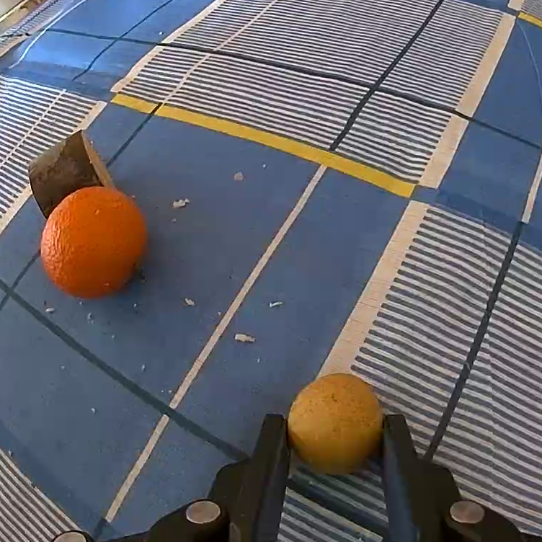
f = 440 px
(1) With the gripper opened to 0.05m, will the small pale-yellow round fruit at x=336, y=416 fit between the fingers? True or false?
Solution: true
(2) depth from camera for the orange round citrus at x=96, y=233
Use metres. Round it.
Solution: 0.12m or so.
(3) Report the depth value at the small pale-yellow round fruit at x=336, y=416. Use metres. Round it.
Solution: Its depth is about 0.11m.
